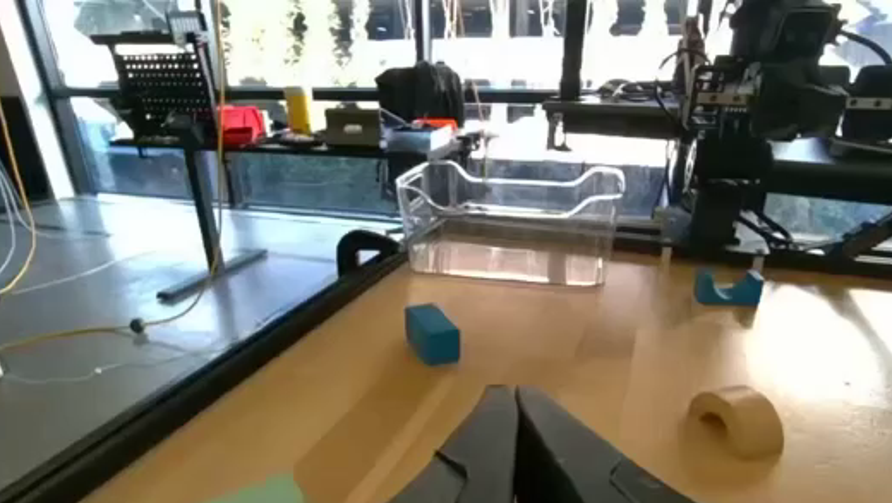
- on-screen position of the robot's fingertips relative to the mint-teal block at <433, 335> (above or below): Below.
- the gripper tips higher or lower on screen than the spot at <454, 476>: Higher.
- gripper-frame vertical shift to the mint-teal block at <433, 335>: Down 11.8 cm.
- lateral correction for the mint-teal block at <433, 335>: Left 3.6 cm.
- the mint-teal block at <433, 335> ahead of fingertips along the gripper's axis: 33.3 cm.
